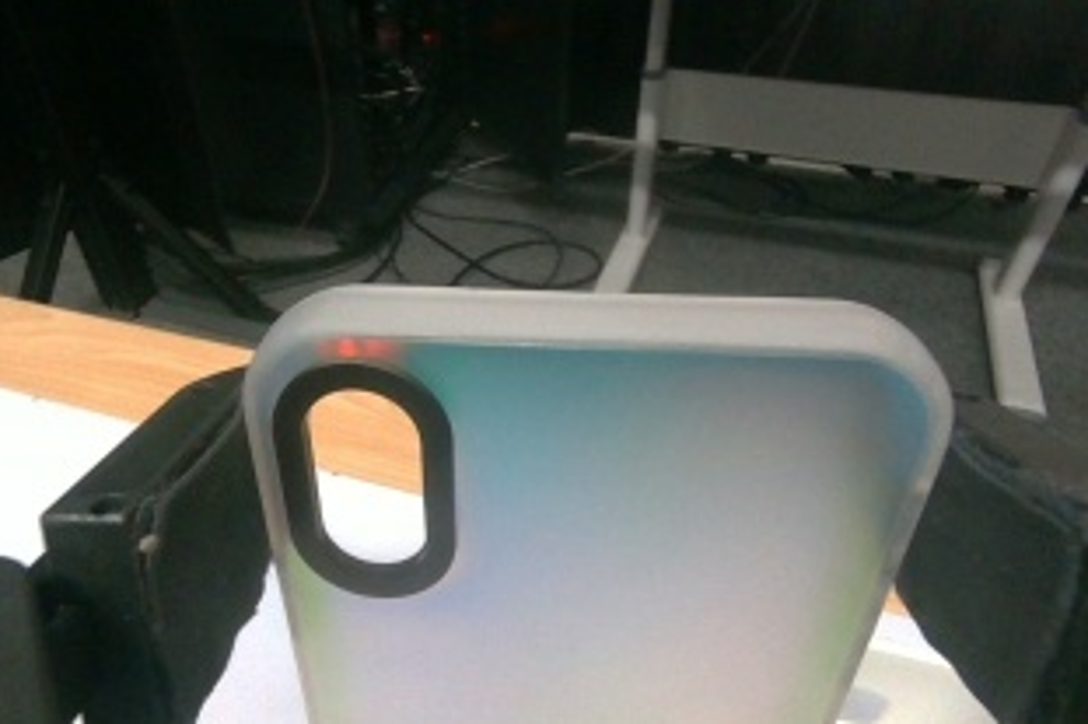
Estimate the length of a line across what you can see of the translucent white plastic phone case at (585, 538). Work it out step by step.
Actual size ≈ 6.4 cm
Edge pixels: (271, 538), (907, 538)
Size in the image = 907 - 271 = 636 px
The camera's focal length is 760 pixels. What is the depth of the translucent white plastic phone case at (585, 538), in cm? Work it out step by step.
Distance = focal length × actual size / size in the image = 760 × 6.4 / 636 = 7.6 cm
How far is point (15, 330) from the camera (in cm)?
52.3
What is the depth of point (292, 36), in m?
1.34
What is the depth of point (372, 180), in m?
1.69
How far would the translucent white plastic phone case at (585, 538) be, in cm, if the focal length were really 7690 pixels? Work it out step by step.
Distance = focal length × actual size / size in the image = 7690 × 6.4 / 636 = 77.4 cm
